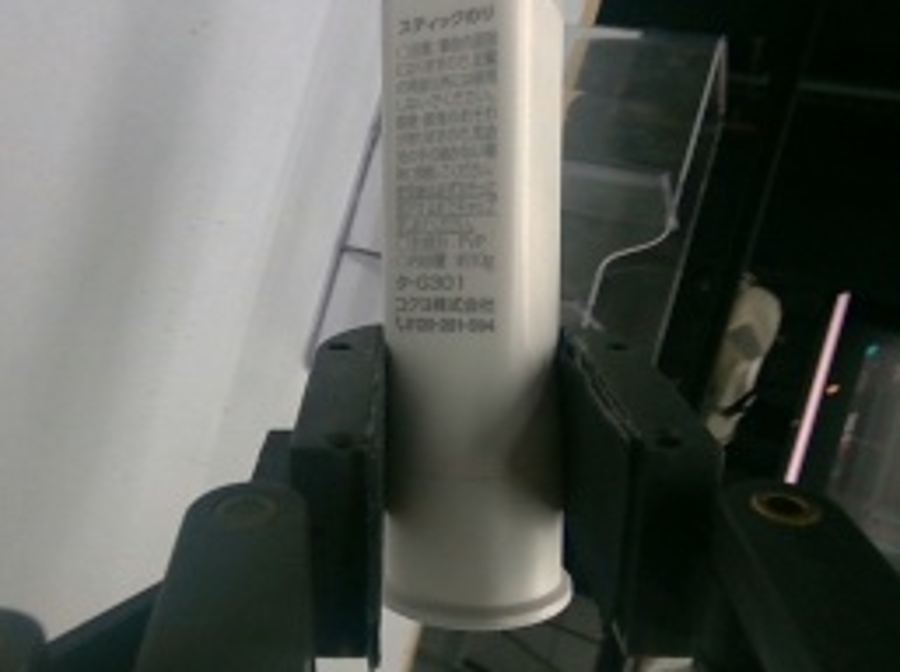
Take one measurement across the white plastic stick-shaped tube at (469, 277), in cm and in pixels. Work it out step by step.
Actual size ~ 1.9 cm
Endpoints: (388, 278), (559, 277)
Apparent size = sqrt((559 - 388)**2 + (278 - 277)**2) = 171 px
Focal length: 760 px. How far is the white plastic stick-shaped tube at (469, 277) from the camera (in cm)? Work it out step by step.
Distance from the camera = focal length * actual size / apparent size = 760 * 1.9 / 171 = 8.4 cm
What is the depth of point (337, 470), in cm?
7.1
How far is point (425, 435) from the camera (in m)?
0.088
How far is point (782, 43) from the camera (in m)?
1.286
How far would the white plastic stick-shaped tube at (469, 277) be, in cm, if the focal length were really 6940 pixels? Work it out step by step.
Distance from the camera = focal length * actual size / apparent size = 6940 * 1.9 / 171 = 77.1 cm
